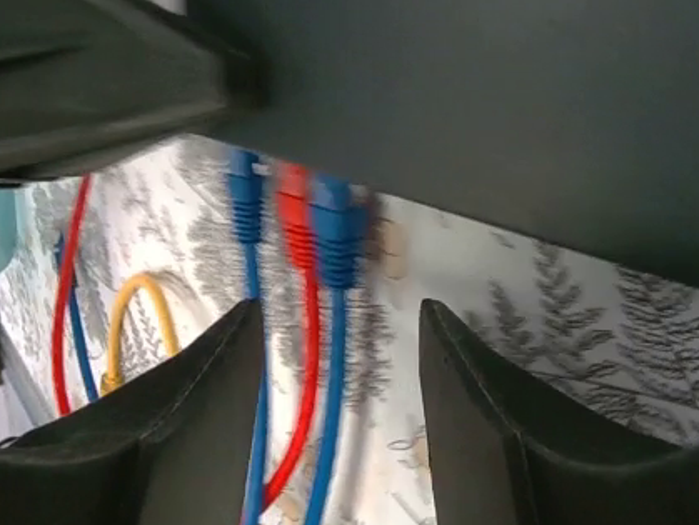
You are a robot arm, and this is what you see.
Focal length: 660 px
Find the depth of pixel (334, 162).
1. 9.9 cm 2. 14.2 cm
2
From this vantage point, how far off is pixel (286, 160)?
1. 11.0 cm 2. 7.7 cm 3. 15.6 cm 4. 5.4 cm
3
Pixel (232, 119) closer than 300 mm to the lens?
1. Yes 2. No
1
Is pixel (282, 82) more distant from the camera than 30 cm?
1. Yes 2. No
2
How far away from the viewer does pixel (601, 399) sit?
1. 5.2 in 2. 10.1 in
1
